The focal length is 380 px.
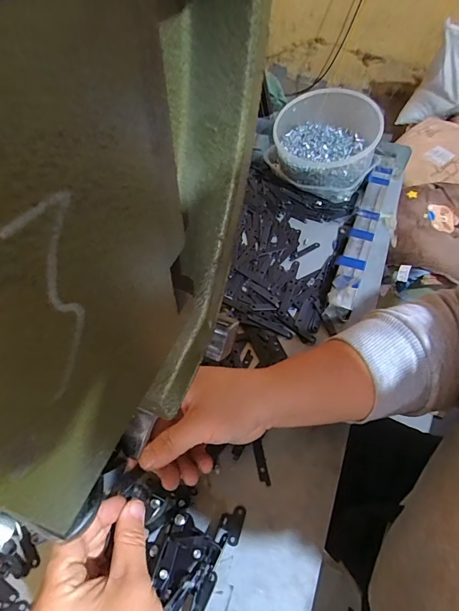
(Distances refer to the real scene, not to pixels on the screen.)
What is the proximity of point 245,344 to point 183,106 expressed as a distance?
300 millimetres

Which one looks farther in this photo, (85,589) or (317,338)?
(317,338)

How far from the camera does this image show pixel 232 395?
0.290 meters

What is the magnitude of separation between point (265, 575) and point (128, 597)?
0.126m

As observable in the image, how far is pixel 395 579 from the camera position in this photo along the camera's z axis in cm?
31.9

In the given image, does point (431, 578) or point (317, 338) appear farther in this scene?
point (317, 338)

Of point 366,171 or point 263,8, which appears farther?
point 366,171

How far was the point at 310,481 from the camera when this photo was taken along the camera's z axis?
34.0cm

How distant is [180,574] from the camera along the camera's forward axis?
0.288m

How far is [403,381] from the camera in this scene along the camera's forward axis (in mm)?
316

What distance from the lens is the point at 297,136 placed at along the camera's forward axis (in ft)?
1.943

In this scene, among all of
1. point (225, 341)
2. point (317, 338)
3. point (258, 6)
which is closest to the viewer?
point (258, 6)

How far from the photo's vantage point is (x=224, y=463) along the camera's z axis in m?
0.346

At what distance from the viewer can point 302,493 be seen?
0.333 meters

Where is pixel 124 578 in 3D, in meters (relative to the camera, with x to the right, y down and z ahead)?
(-0.064, 0.165, 0.228)

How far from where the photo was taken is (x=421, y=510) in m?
0.312

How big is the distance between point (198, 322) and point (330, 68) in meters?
2.843

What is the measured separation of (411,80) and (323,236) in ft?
7.773

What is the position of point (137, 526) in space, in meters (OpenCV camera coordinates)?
(-0.063, 0.151, 0.258)

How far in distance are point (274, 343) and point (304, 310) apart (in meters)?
0.057

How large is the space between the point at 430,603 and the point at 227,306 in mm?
306

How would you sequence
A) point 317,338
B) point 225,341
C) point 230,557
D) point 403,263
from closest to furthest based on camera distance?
1. point 225,341
2. point 230,557
3. point 317,338
4. point 403,263

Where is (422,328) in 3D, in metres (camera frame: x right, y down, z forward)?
(0.162, 0.019, 0.326)
